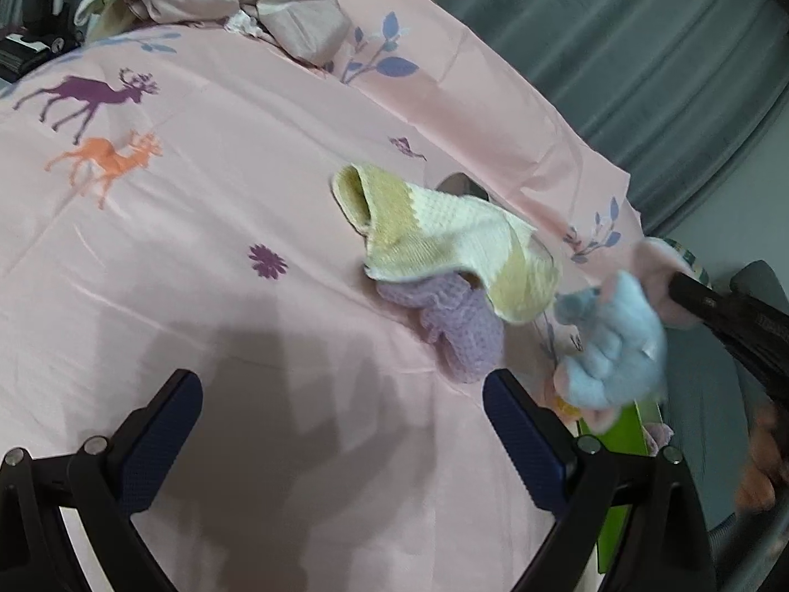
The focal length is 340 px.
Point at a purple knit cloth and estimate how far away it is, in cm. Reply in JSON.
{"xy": [464, 323], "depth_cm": 18.8}
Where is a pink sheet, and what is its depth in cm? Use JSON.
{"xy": [179, 256], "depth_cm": 16.7}
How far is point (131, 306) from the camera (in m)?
0.138
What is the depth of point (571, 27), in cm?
63.6
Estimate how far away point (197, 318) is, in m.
0.155
